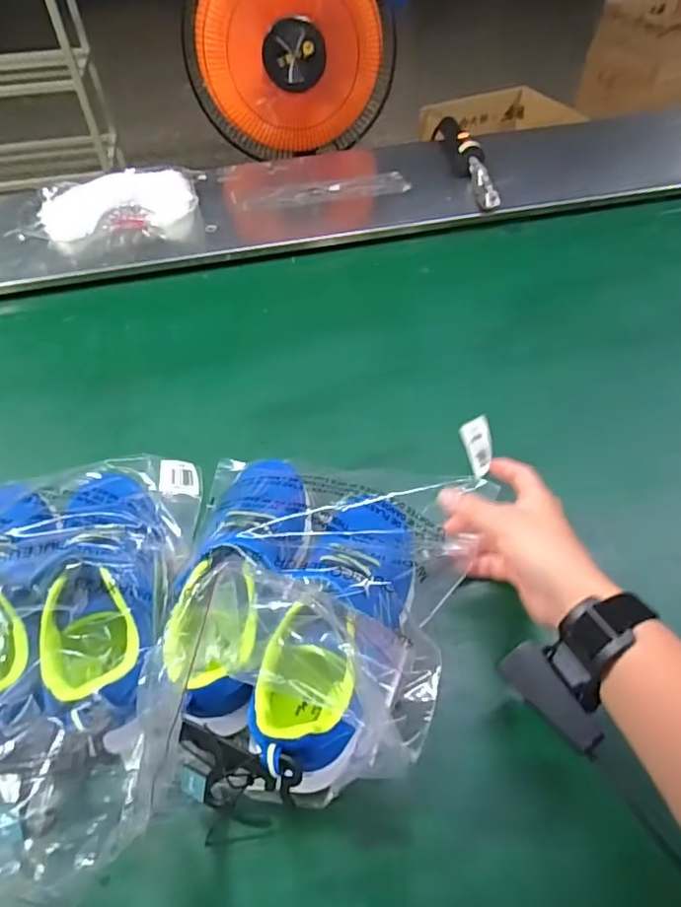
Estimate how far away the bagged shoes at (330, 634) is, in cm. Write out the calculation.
Edge pixels: (312, 472), (312, 807)
Physical span ~ 23.8 cm
Apparent span = 807 - 472 = 335 px
Focal length ~ 560 px
Distance = focal length * physical span / apparent span = 560 * 23.8 / 335 = 39.8 cm
